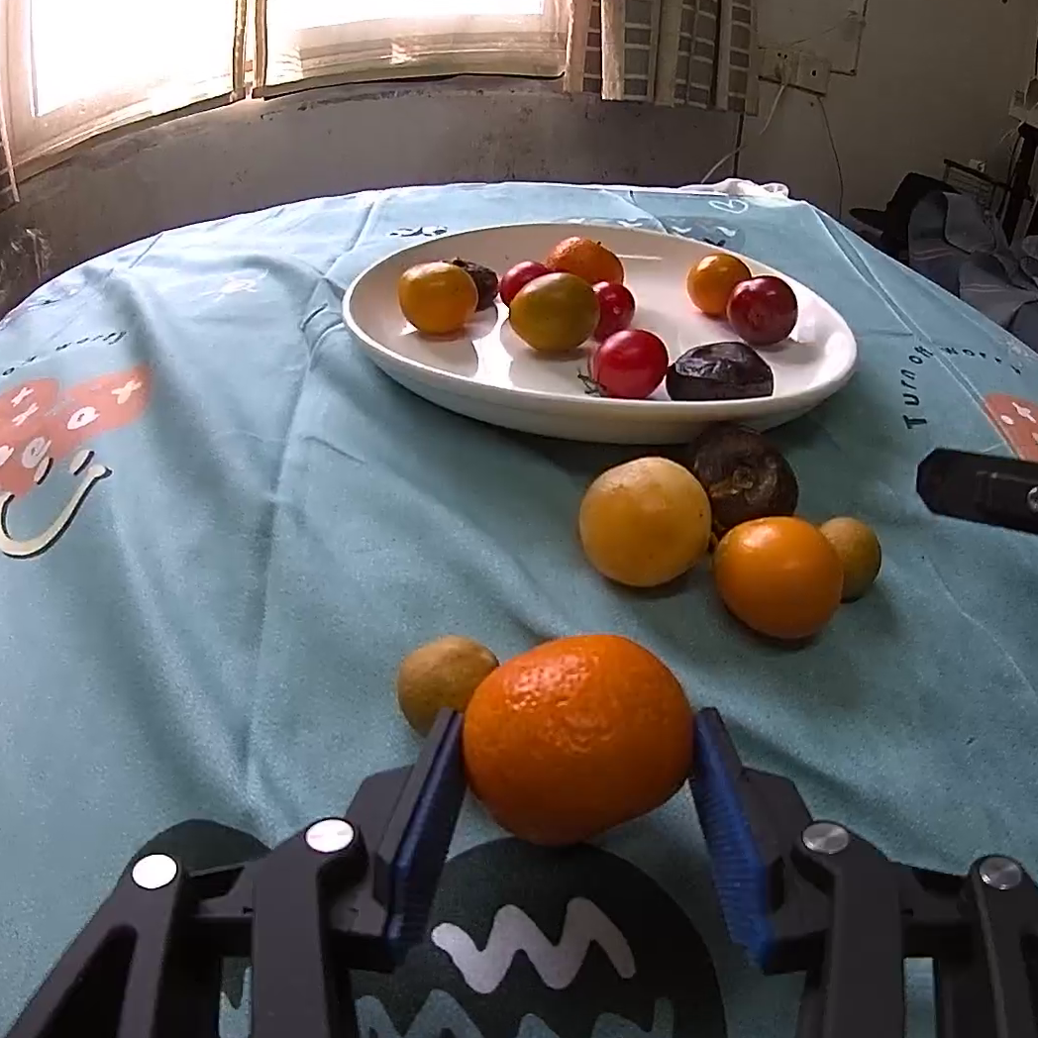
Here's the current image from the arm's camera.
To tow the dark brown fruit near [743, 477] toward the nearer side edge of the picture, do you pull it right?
Yes.

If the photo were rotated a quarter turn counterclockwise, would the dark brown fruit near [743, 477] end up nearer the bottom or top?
Top.

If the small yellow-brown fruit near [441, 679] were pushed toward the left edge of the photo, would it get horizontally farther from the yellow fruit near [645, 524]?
Yes.

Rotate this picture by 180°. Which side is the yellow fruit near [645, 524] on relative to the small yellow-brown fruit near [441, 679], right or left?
Left.

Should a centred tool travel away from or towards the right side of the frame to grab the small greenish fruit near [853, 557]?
Towards.

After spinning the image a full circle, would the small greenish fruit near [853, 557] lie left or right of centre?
Right.

